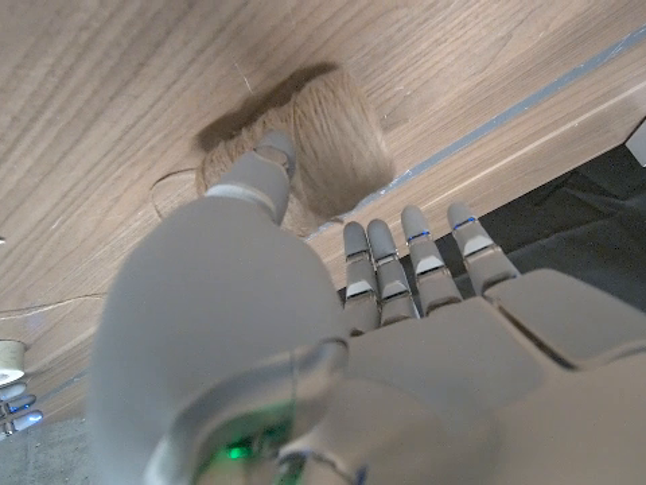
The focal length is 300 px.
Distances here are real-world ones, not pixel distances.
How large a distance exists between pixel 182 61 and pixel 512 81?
0.795ft

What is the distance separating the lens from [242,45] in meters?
0.157

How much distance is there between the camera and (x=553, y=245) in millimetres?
447

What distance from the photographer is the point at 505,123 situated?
0.934 ft

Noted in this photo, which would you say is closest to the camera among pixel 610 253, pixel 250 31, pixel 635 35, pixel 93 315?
pixel 250 31

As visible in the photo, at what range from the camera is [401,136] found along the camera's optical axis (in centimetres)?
25.4

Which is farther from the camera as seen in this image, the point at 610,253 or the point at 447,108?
the point at 610,253

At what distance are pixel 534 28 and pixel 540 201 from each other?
0.365 m

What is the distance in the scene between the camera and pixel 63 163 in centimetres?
18.7

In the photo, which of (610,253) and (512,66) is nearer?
(512,66)

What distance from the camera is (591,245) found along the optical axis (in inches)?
16.55

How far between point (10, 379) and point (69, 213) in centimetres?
27.1

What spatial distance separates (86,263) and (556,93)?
0.445 meters

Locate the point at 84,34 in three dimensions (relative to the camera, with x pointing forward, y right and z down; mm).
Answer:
(138, -98, -79)

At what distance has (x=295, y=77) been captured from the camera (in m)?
0.180

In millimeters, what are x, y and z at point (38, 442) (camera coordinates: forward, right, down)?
(788, -677, 444)

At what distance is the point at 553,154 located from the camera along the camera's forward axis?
382 mm

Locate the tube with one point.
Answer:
[314,121]
